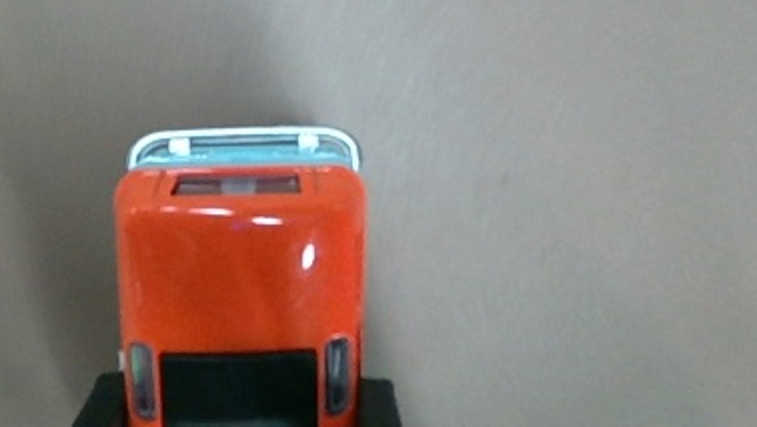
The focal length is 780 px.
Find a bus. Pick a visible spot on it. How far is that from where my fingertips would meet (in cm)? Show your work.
Where the fingertips would meet: pixel (250, 423), depth ≈ 16.4 cm
Bus: pixel (241, 219), depth ≈ 13.5 cm
Forward = object depth - fingertip depth = 13.5 - 16.4 = -2.9 cm
Right of the fingertips ≈ 0.0 cm
Down from the fingertips ≈ -4.6 cm
Straight-line distance = √(forward² + right² + down²) = √((-2.9)² + 0.0² + (-4.6)²) = 5.4 cm
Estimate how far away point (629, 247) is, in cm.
21.6
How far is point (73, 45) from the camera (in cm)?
19.9
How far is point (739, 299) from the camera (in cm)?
22.0
